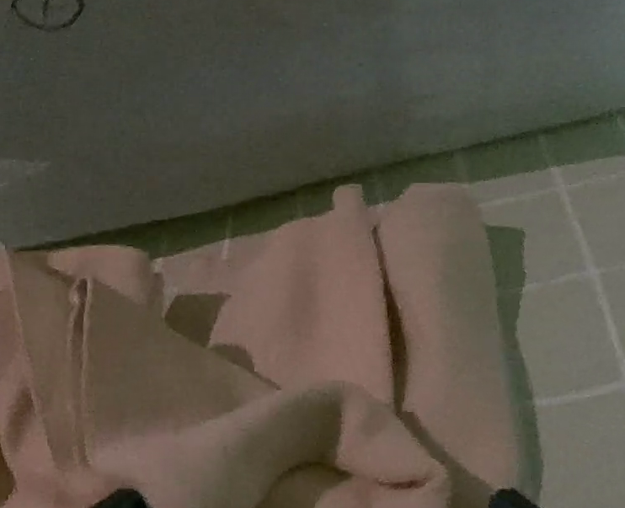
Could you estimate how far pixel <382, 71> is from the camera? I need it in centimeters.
The depth is 23.6 cm.
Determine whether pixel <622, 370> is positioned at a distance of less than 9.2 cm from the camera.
No
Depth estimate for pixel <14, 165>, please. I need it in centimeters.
Looks like 27.5 cm.
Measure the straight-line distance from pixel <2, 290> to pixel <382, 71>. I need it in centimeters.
Best guess: 15.8 cm.
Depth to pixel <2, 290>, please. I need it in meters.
Approximately 0.181 m.
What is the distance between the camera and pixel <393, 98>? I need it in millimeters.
Around 248 mm.
